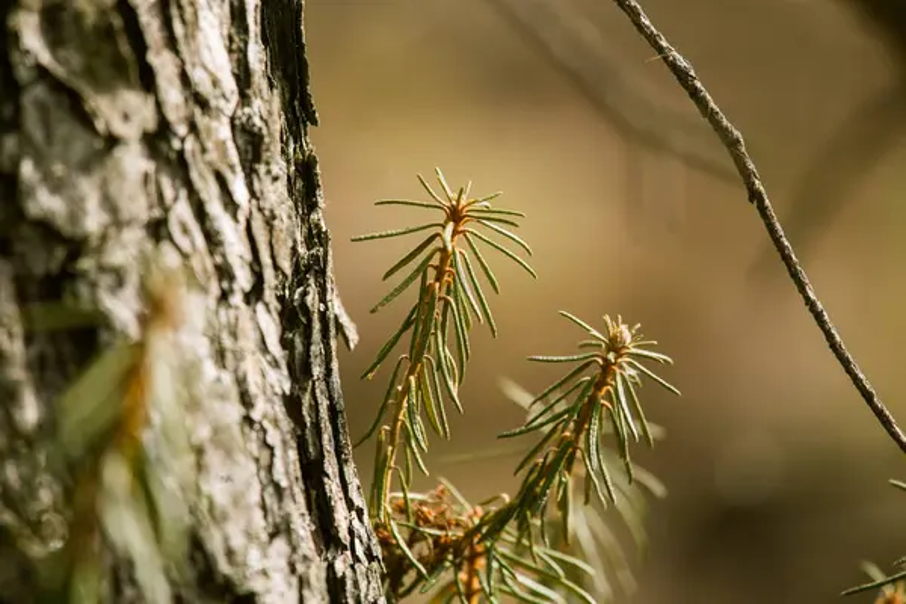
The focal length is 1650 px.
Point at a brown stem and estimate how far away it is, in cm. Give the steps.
Location: (414, 369)
Endpoints: (387, 508), (450, 248)
Span in pixels = √((450 − 387)² + (508 − 248)²) = 268 px
Physical span ≈ 7.0 cm
Distance from the camera = focal length × physical span ÷ span in pixels = 1650 × 7.0 ÷ 268 = 43.1 cm
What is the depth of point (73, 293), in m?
0.359
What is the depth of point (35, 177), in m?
0.356
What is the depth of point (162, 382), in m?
0.335
